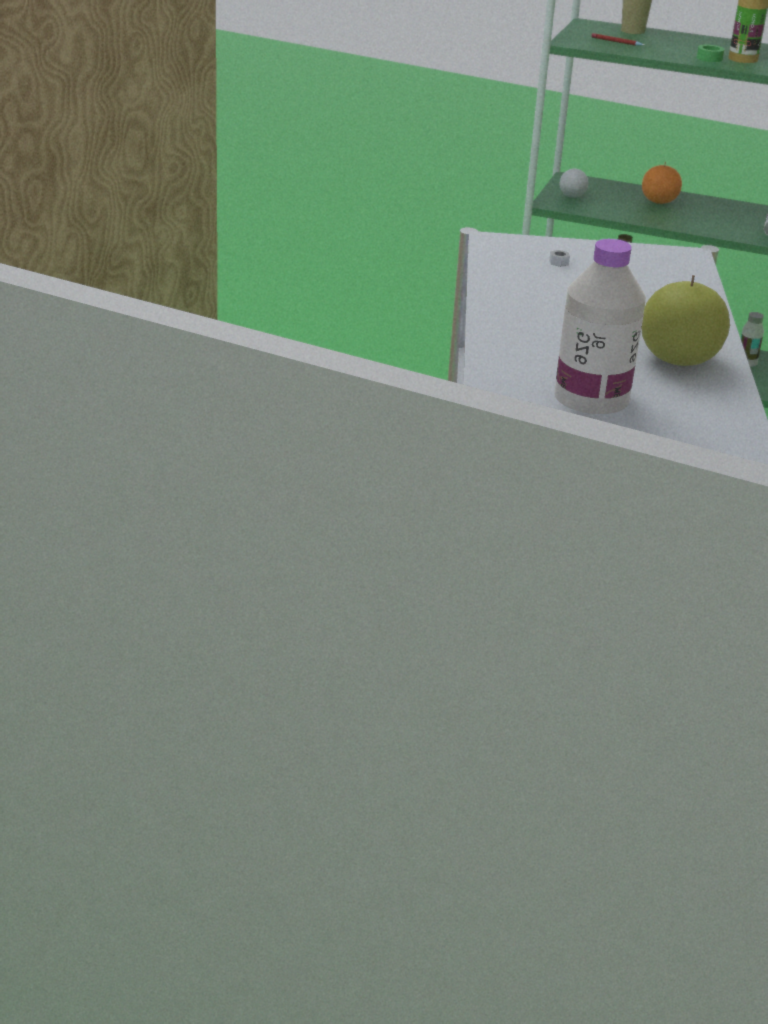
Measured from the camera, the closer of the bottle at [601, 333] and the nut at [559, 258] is the bottle.
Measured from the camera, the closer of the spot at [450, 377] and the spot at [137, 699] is the spot at [137, 699].
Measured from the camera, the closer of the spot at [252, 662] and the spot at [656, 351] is the spot at [252, 662].
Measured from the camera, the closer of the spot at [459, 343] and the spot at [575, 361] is the spot at [575, 361].
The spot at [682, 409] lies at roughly 1.28 meters from the camera.
